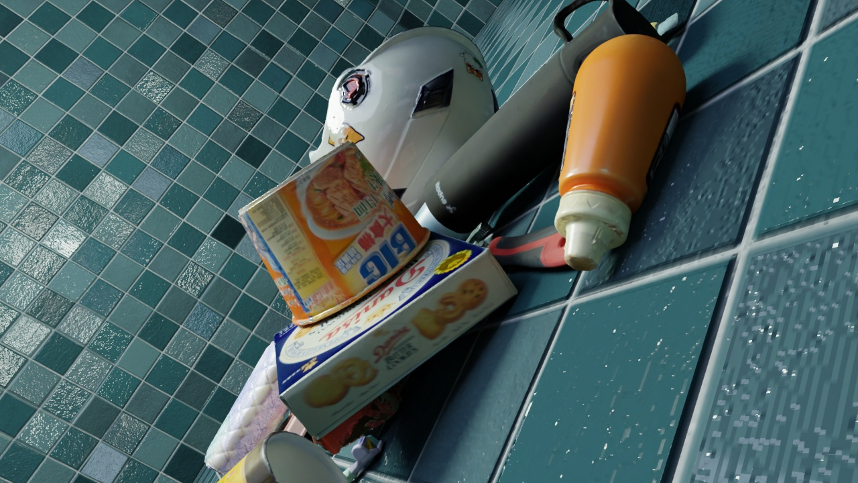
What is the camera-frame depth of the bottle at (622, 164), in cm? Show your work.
Edge pixels: (652, 36), (567, 264)
True size parallel to the image plane ≈ 14.4 cm
Apparent size = sqrt((652 - 567)^2 + (264 - 36)^2) = 243 px
Focal length ≈ 620 px
Depth = focal length * true size / apparent size = 620 * 14.4 / 243 = 36.7 cm
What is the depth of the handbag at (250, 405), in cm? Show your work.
Edge pixels: (274, 343), (205, 463)
True size parallel to the image plane ≈ 20.2 cm
Apparent size = sqrt((274 - 205)^2 + (463 - 343)^2) = 138 px
Depth = focal length * true size / apparent size = 620 * 20.2 / 138 = 90.8 cm
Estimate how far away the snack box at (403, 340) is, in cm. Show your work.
Edge pixels: (281, 399), (487, 250)
True size parallel to the image plane ≈ 21.2 cm
Apparent size = sqrt((487 - 281)^2 + (399 - 250)^2) = 254 px
Depth = focal length * true size / apparent size = 620 * 21.2 / 254 = 51.7 cm
